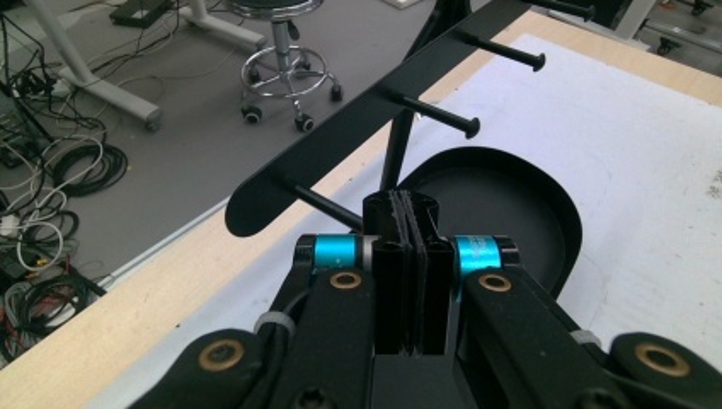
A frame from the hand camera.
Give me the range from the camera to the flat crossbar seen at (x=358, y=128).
15.5 cm
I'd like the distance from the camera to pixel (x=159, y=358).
26.5 cm
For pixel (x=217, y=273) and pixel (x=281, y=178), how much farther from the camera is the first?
19.5 cm
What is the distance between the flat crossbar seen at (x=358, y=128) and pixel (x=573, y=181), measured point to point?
31.8 cm
